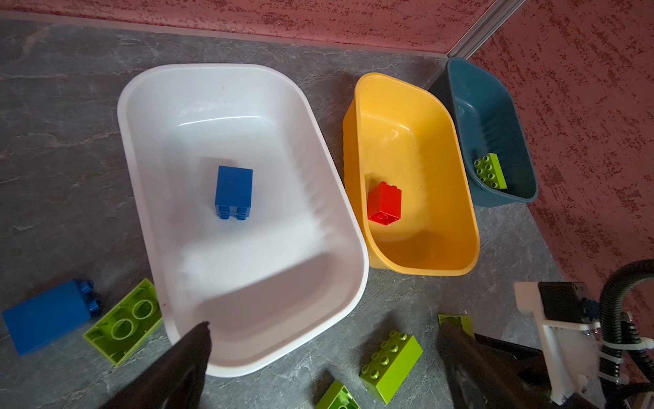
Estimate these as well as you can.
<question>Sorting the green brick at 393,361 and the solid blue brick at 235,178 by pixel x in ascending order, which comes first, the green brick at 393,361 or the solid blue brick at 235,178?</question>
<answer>the solid blue brick</answer>
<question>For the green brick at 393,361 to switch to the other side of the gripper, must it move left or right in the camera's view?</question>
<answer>left</answer>
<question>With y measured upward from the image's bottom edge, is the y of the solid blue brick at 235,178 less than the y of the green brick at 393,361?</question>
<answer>no</answer>
